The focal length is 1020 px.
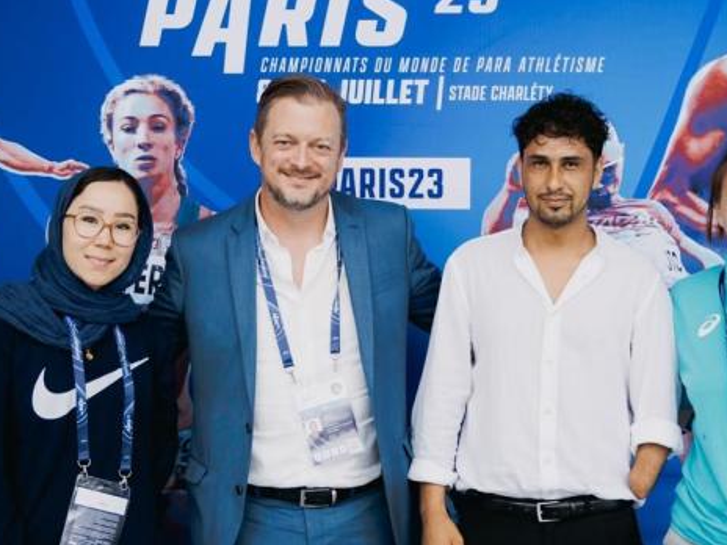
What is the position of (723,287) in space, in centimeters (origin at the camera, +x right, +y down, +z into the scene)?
(84, 3, 239)

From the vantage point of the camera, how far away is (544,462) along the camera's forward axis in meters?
2.33

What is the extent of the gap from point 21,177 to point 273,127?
1.25m

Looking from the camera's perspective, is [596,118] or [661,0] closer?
[596,118]

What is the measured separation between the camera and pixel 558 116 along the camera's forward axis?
7.79ft

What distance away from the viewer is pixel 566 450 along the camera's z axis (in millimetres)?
2333

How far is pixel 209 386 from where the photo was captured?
99.4 inches

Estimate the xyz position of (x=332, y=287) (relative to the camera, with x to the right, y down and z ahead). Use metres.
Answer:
(-0.08, 0.04, 2.57)

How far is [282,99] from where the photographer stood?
2.53 metres

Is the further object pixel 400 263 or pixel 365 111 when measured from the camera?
pixel 365 111

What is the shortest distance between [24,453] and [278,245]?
784 mm

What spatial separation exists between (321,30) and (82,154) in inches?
34.8

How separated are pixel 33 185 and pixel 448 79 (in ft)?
4.62

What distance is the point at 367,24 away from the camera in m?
3.27

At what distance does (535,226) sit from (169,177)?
53.5 inches

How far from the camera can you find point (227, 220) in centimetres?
262

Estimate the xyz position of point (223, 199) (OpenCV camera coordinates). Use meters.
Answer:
(-0.45, -0.24, 3.30)

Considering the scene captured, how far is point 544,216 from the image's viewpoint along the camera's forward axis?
2365 mm

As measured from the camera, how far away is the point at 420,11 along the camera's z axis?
3245 millimetres

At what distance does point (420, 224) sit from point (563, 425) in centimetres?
109

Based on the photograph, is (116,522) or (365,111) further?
(365,111)
